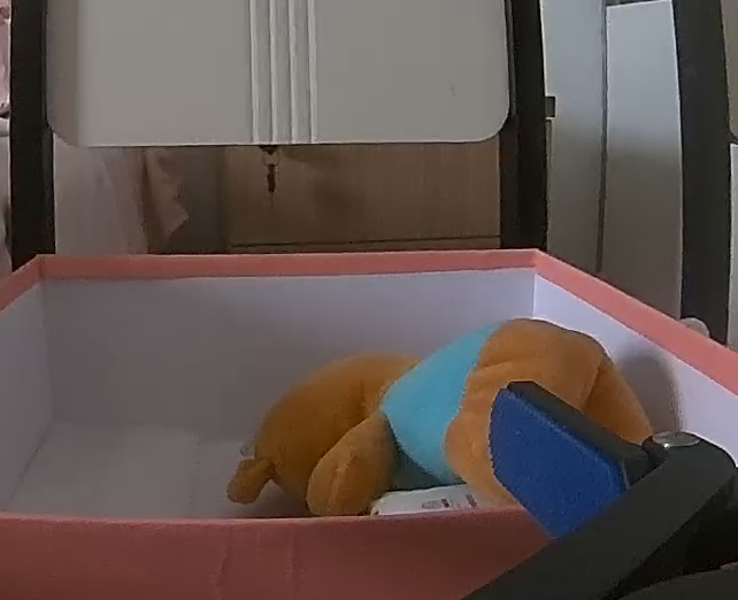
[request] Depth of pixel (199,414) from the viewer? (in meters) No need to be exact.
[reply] 0.51 m.
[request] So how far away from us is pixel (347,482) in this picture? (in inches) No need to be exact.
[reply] Somewhere near 14 in.
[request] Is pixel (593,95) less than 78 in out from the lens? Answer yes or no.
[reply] yes
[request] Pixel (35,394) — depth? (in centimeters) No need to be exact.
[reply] 46 cm from the camera.
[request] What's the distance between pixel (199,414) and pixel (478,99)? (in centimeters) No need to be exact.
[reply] Roughly 26 cm in a straight line.
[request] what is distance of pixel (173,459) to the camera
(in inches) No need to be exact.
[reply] Approximately 19 in.
